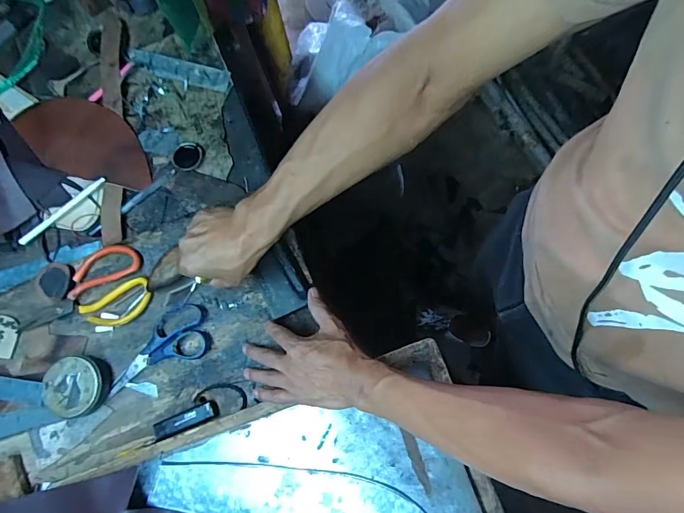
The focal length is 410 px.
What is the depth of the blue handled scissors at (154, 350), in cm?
52.2
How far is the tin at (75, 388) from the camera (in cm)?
51.3
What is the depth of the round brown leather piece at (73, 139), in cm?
58.8
